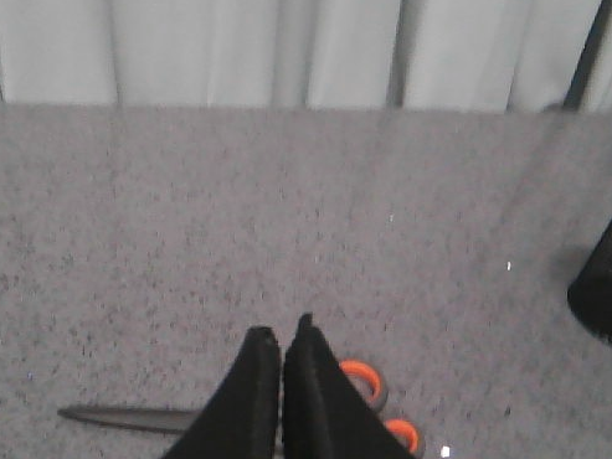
Q1. Say how far the tool tip is from the scissors. Answer in cm. Leave out the unit.
A1. 27.7

